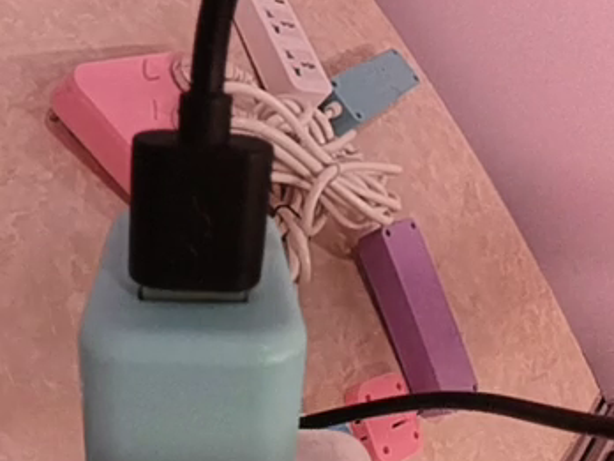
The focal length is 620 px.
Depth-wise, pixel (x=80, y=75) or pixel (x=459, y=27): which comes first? pixel (x=80, y=75)
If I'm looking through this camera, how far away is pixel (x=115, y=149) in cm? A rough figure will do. 37 cm
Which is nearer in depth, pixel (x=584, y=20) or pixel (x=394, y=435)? pixel (x=394, y=435)
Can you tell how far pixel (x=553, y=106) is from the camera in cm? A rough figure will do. 74 cm
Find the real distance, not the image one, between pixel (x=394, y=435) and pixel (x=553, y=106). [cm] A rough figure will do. 49 cm
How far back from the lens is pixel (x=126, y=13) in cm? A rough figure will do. 48 cm
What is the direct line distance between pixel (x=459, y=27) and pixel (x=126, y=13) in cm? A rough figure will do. 49 cm
